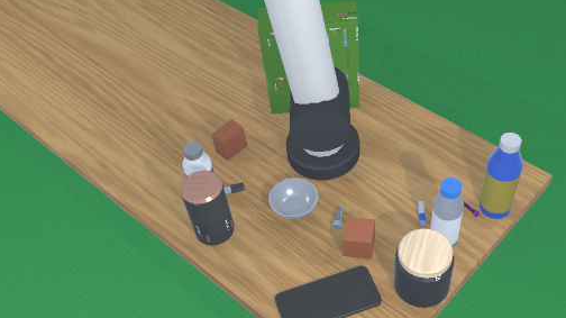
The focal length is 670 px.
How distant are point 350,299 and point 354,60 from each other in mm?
433

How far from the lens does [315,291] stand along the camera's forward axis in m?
1.02

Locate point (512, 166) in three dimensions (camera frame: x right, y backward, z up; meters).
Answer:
(0.343, -0.998, -0.011)

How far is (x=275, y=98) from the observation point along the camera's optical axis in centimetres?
127.0

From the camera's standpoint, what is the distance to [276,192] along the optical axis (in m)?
1.15

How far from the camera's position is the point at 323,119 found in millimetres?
1079

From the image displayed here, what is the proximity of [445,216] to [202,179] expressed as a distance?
37.4 centimetres

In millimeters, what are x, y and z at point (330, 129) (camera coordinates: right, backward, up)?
(78, -1096, 47)

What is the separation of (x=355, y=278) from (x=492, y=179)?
0.26 meters

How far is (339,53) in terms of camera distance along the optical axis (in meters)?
1.19

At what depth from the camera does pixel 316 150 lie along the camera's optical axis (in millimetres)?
1134

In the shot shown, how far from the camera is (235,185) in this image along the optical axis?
46.54 inches

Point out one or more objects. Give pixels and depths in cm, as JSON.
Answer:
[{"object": "can", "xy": [208, 207], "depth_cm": 103.2}, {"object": "bottle", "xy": [448, 210], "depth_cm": 98.1}, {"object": "block", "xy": [229, 139], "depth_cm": 120.6}, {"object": "cube", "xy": [358, 237], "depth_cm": 103.8}]

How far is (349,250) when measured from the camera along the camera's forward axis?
1055 millimetres

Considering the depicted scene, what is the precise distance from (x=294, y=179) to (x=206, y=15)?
551mm
